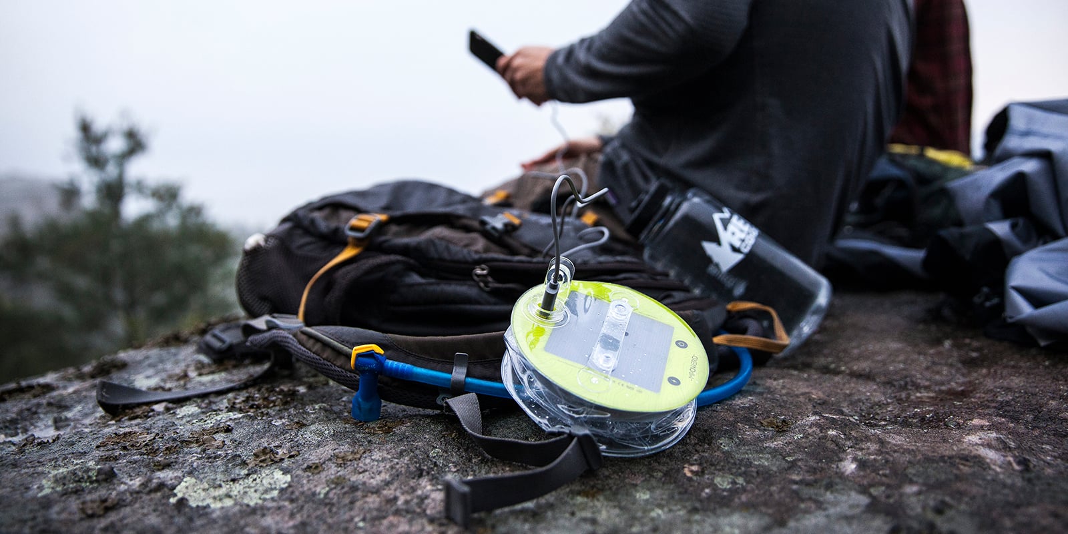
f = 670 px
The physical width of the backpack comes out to 24.4 cm.
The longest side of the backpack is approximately 49.3 cm.
